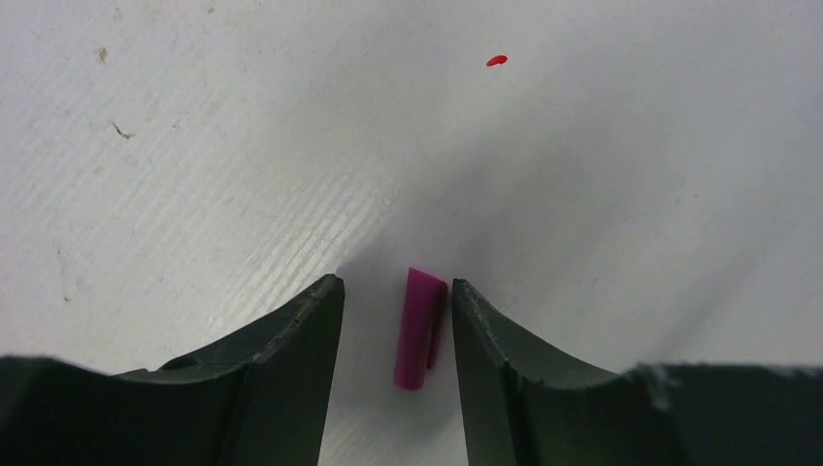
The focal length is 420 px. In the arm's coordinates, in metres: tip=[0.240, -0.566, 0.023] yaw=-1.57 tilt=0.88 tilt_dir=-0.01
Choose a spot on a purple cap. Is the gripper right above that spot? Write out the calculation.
Purple cap: pixel (427, 288)
Where the gripper would land: (394, 285)
Error right in the image: about 0.011 m
Error up in the image: about -0.001 m
Image right, in the arm's axes = (cos(yaw), sin(yaw)) = (cos(-1.57), sin(-1.57)) = (0.001, -1.000)
Image up, in the arm's axes = (-sin(yaw), cos(yaw)) = (1.000, 0.001)
Move = error right * image right + error up * image up = 0.011 * (0.001, -1.000) + (-0.001) * (1.000, 0.001) = (-0.001, -0.011) m
New position = tip + move = (0.240, -0.566) + (-0.001, -0.011) = (0.239, -0.577) m
Distance to move = sqrt((-0.001)^2 + (-0.011)^2) = 0.011 m
Lined up (within 0.02 m)? 0.011 < 0.02, so yes
